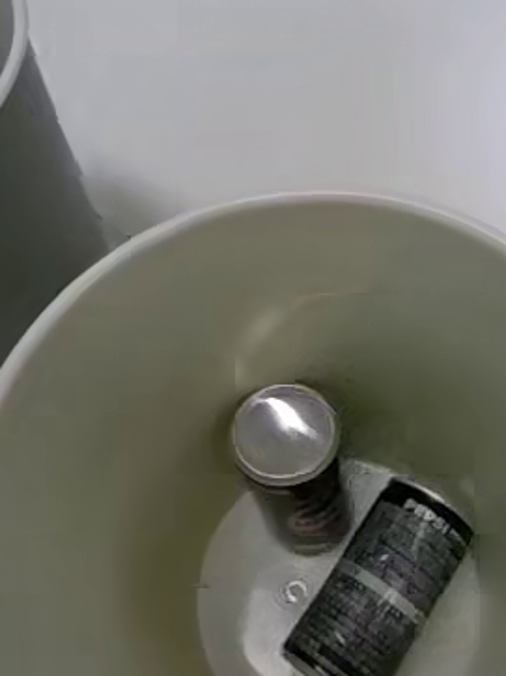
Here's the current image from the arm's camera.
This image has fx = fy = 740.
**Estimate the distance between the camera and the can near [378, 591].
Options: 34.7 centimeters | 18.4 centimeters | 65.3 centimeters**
34.7 centimeters

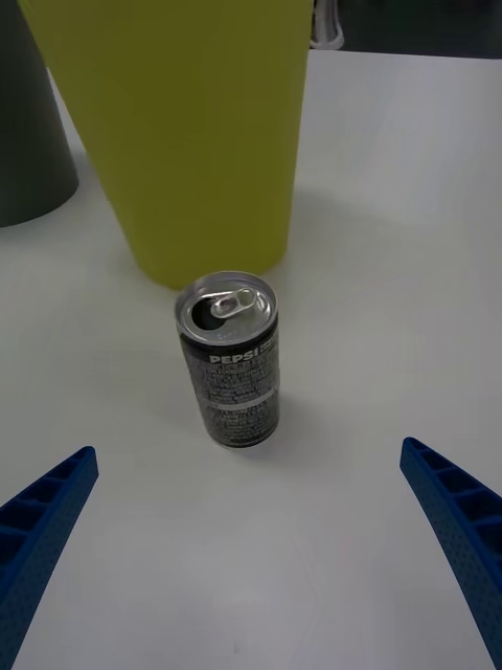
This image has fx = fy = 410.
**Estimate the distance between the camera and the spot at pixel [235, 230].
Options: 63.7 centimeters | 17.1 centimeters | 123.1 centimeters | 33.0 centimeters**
33.0 centimeters

